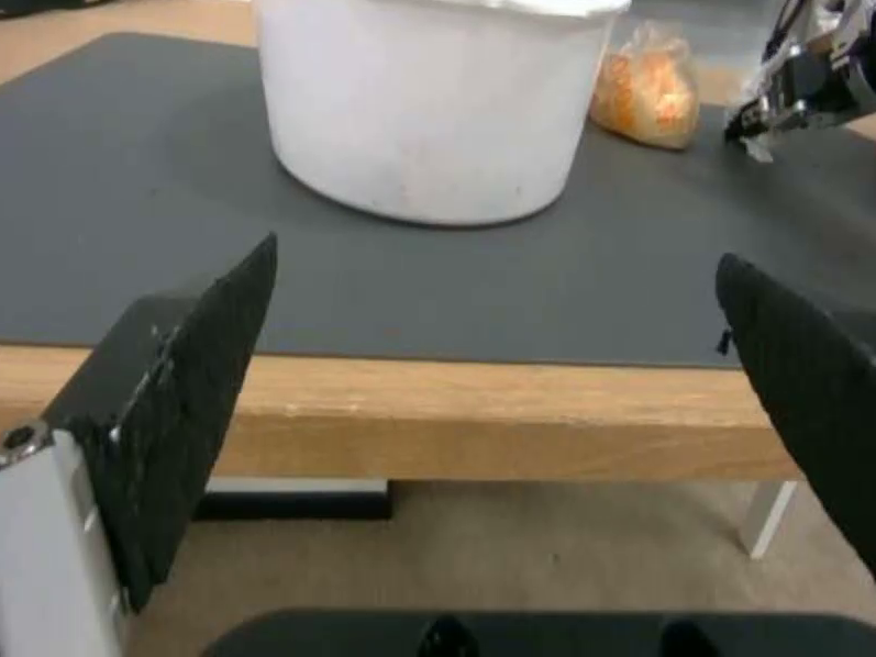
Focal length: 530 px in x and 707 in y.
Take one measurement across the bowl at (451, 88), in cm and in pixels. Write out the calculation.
True size ≈ 18.3 cm
Edge pixels: (258, 60), (587, 108)
Size in the image = √((587 − 258)² + (108 − 60)²) = 332 px
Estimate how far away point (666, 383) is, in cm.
22.6
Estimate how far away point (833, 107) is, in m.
0.390
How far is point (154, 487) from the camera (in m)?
0.078
